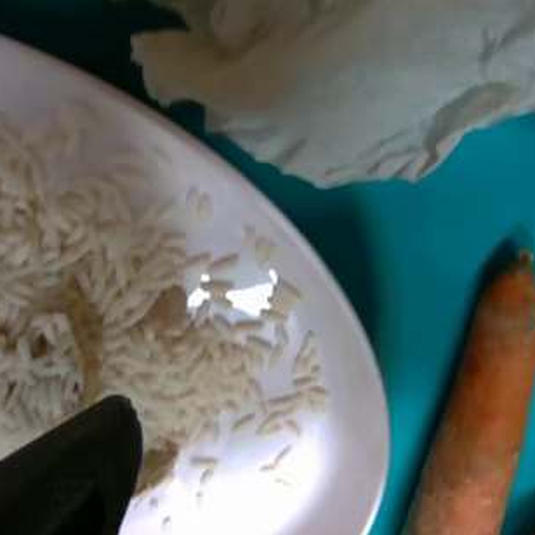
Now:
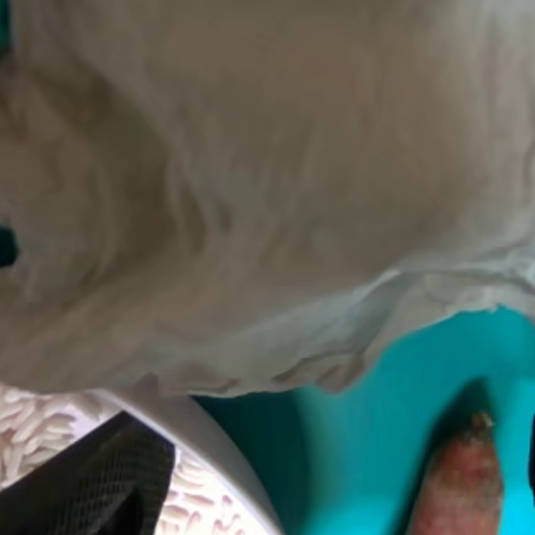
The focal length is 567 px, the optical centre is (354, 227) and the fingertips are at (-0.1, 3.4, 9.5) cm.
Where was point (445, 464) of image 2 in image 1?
[494, 295]
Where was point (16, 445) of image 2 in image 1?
[145, 268]
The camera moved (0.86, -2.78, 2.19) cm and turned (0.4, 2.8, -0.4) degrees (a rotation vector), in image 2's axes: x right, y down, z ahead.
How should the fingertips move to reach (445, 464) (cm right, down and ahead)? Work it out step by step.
Match in image 1: (494, 295)
Lens distortion: small
With the camera's turn undone = (494, 295) rotated by (-0.4, -2.8, 0.4) degrees = (465, 299)
Disparity in y = 299 − 464 = -165 px
Pixels from centre = 299 − 227 = 72 px
Depth = (focal length × move down − pixels from centre × move ahead) / disparity = (567 × (-2.78) − 72 × 2.19) / (-165) = (-1576.26 − 157.68) / (-165) = -1733.94 / (-165) = 10.5 cm
Right of the camera = (x − centre x) × depth / focal length = (445 − 354) × 10.5 / 567 = 1.7 cm
Down from the camera = (y − centre y) × depth / focal length = (464 − 227) × 10.5 / 567 = 4.4 cm
Offset = (right, down, depth) − fingertips = (1.7, 4.4, 10.5) − (-0.1, 3.4, 9.5) = (1.8, 1.0, 1.0) cm
If I closed now, would that point be between the fingertips? maybe
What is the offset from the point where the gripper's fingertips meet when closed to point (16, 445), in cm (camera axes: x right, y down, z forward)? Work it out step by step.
Match in image 1: (145, 268)
Lens distortion: small
With the camera's turn undone = (145, 268) rotated by (-0.4, -2.8, 0.4) degrees = (112, 271)
Disparity in y = 271 − 445 = -174 px
Pixels from centre = 271 − 227 = 44 px
Depth = (focal length × move down − pixels from centre × move ahead) / disparity = (567 × (-2.78) − 44 × 2.19) / (-174) = (-1576.26 − 96.36) / (-174) = -1672.62 / (-174) = 9.6 cm
Right of the camera = (x − centre x) × depth / focal length = (16 − 354) × 9.6 / 567 = -5.7 cm
Down from the camera = (y − centre y) × depth / focal length = (445 − 227) × 9.6 / 567 = 3.7 cm
Offset = (right, down, depth) − fingertips = (-5.7, 3.7, 9.6) − (-0.1, 3.4, 9.5) = (-5.6, 0.3, 0.1) cm
If I closed now, would that point be between the fingertips? no
